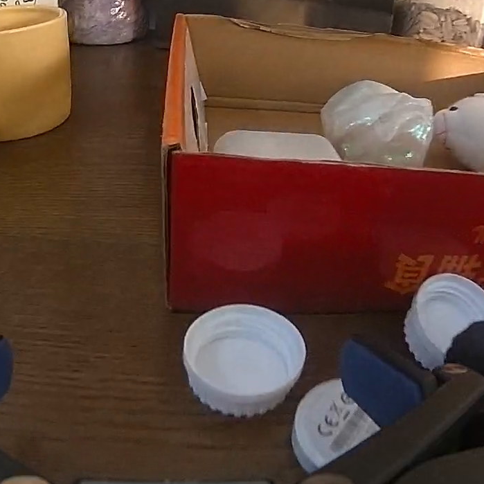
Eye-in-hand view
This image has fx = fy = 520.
Comparing the yellow mug and the white cap @ (245, 366), the physically smaller object is the white cap.
From the camera's view, relative to the yellow mug, the white cap @ (245, 366) is on the right.
the white cap @ (245, 366) is the destination; in depth from the camera, the yellow mug goes closer
Looking at the image, the white cap @ (245, 366) is positioned relative to the yellow mug in this vertical direction: down.
